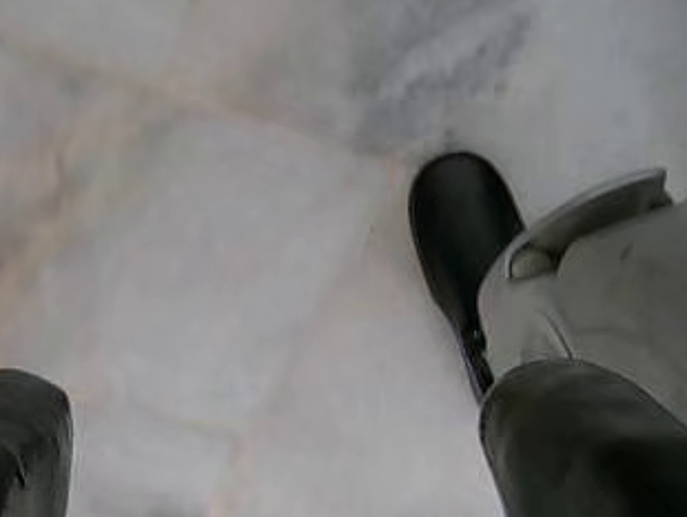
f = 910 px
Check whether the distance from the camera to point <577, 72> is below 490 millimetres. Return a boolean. False
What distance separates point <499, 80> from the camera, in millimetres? Maybe 623 millimetres.
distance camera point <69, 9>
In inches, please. Looks like 24.2 inches.
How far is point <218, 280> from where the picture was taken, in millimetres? About 639 millimetres.
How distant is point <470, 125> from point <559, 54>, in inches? Looks like 2.7 inches.
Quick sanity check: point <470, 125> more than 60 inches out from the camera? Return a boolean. False
